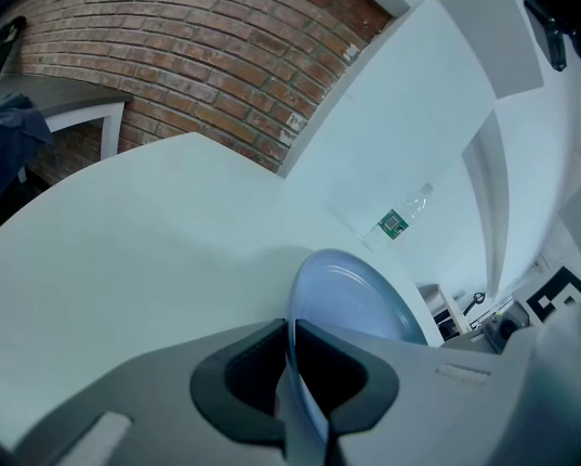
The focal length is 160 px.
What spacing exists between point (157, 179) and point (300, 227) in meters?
0.23

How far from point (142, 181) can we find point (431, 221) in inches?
31.95

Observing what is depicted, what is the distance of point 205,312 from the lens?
0.338 feet

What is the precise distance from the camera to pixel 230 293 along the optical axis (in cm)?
12.8

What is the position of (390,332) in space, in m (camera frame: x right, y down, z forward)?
(0.143, 0.139, 0.188)

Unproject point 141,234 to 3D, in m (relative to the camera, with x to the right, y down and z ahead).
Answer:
(-0.127, -0.001, 0.110)

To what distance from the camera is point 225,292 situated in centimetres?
12.6

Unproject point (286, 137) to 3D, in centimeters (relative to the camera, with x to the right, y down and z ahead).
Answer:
(-1.5, -33.6, 53.2)

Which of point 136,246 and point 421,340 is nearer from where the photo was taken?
point 136,246

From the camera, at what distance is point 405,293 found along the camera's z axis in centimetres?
38.2

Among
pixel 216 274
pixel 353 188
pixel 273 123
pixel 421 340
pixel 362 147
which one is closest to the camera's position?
pixel 216 274

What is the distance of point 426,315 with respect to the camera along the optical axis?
37.5cm

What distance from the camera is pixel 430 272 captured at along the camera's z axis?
0.71 meters

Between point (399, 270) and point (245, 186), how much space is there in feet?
1.77

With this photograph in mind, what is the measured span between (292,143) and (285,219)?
15.70 inches

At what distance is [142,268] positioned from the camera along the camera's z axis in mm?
94

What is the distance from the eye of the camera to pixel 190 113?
44.7 cm

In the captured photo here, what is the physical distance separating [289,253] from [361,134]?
0.36 meters

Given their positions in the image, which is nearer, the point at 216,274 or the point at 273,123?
the point at 216,274

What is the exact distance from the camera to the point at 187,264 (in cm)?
12.1

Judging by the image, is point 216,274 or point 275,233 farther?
point 275,233

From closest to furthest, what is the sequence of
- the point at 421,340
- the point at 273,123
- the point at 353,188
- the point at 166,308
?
the point at 166,308 < the point at 421,340 < the point at 353,188 < the point at 273,123
